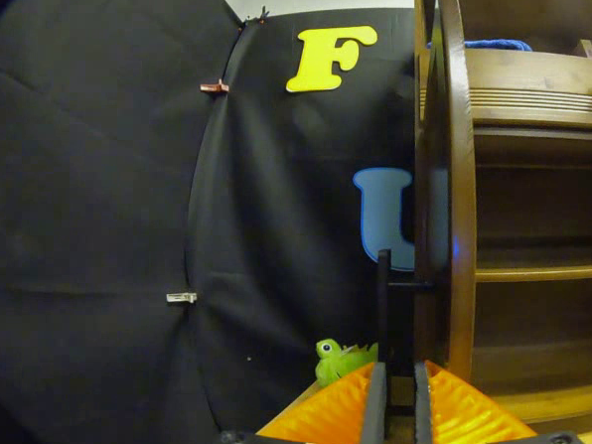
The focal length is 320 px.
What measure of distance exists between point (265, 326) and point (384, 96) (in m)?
0.862

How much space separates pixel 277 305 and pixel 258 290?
7.5 centimetres

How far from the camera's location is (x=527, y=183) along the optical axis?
610 millimetres

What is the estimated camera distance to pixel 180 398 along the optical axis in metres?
0.802

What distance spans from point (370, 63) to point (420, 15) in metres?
0.459

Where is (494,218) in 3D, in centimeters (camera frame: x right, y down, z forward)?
(46.9, -0.9, 65.2)

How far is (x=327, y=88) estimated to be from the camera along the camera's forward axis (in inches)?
36.51

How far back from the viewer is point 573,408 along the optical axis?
0.313 meters

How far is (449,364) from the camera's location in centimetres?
12.7

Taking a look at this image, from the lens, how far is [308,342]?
893mm

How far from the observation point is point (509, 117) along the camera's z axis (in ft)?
1.125

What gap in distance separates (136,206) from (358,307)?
0.689 m

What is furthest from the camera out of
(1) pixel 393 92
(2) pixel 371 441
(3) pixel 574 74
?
(1) pixel 393 92

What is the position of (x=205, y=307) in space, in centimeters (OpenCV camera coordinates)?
(-29.8, 29.3, 94.0)

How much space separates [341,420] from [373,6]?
1.367 meters

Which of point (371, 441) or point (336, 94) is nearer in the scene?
point (371, 441)

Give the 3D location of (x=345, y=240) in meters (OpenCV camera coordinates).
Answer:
(0.136, 0.060, 0.881)

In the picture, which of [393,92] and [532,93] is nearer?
[532,93]

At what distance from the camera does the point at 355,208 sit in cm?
87.5

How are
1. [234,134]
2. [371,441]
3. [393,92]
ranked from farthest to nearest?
[234,134]
[393,92]
[371,441]

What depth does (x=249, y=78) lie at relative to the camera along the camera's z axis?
1.027 metres

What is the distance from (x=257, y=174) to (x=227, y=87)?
398 millimetres

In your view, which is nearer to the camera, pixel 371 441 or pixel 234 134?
pixel 371 441
